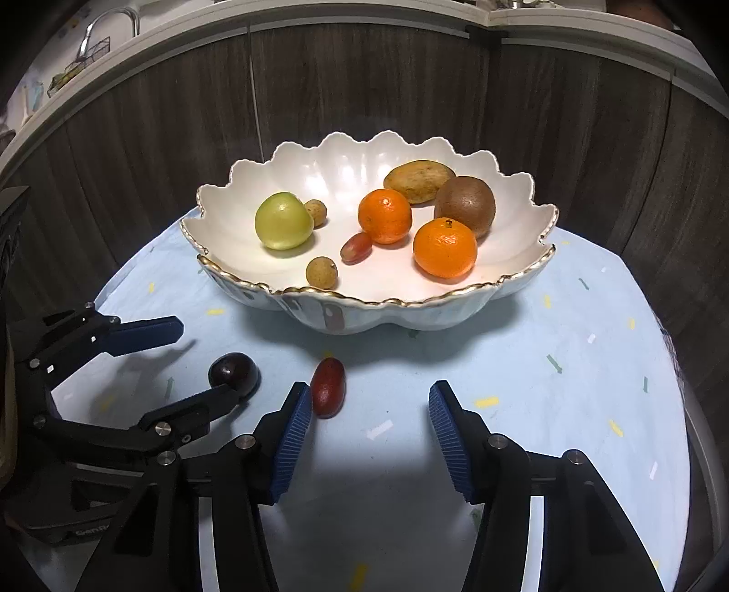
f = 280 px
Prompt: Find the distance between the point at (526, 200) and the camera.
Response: about 193 mm

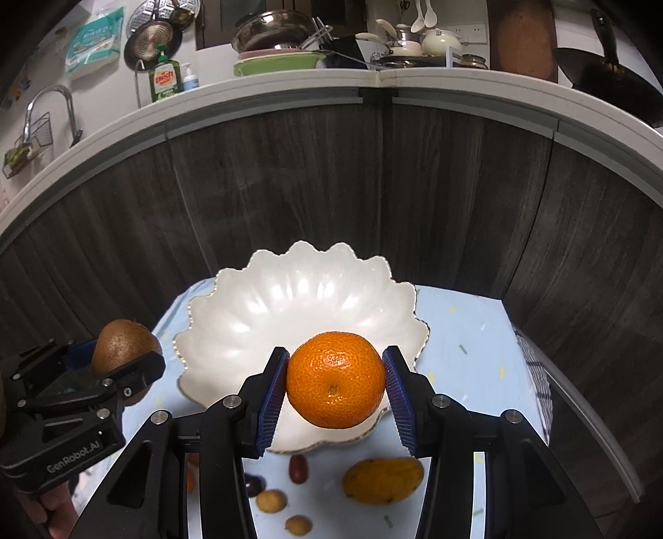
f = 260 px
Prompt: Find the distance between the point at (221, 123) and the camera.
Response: about 352 mm

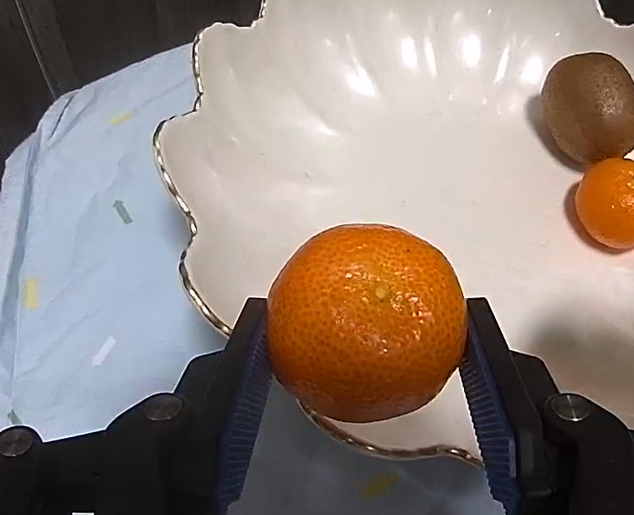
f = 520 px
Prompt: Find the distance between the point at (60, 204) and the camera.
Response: about 244 mm

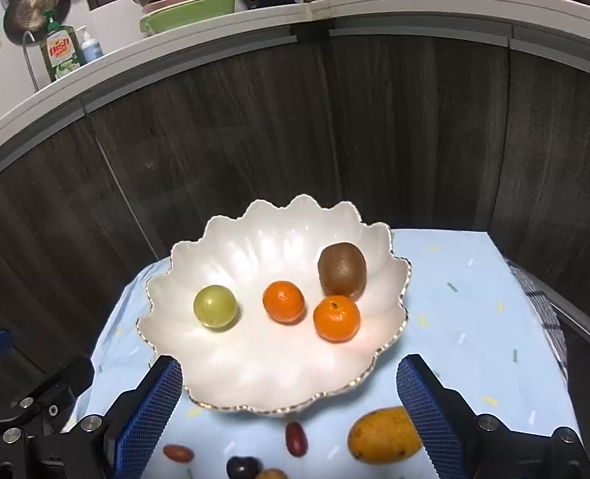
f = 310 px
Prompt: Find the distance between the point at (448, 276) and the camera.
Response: about 349 mm

